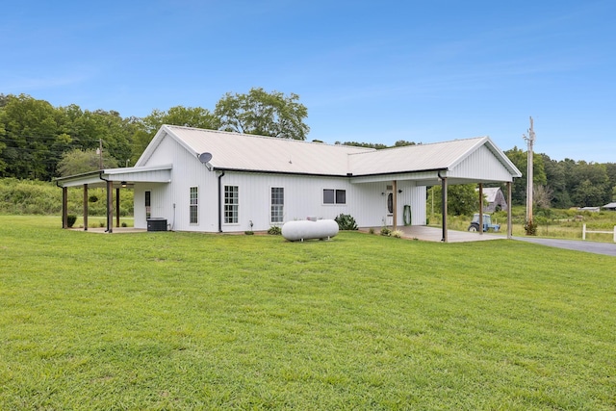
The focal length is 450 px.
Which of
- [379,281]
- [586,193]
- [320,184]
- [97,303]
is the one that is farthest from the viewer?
[586,193]

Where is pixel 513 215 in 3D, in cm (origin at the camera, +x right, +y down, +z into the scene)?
(2549, 119, 5625)

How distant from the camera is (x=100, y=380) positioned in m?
4.12

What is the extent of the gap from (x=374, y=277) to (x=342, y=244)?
5.74 meters

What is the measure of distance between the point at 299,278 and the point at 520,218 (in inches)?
1761

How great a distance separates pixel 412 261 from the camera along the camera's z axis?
12062mm

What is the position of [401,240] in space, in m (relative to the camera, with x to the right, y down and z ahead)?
(3.91, 1.44, 18.89)

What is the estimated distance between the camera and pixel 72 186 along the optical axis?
905 inches

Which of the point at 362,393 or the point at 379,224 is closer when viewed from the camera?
the point at 362,393

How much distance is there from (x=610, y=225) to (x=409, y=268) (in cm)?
3258

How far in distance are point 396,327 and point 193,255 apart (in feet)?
23.8

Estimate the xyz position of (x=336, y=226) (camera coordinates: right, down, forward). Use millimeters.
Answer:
(1079, 805, 17234)

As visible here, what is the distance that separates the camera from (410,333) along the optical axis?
231 inches

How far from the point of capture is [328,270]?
10.3 meters

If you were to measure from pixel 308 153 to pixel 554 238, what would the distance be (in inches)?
534

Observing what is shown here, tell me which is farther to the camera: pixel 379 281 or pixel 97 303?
pixel 379 281

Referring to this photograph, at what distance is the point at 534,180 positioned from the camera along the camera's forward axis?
74.6 m

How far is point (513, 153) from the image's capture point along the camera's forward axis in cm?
7950

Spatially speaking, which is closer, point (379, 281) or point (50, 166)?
point (379, 281)

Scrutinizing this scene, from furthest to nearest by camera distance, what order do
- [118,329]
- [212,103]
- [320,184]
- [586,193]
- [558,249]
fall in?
1. [586,193]
2. [212,103]
3. [320,184]
4. [558,249]
5. [118,329]

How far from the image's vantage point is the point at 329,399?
392 centimetres

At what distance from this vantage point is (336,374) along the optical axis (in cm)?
440

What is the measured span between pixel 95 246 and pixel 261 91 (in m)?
42.0
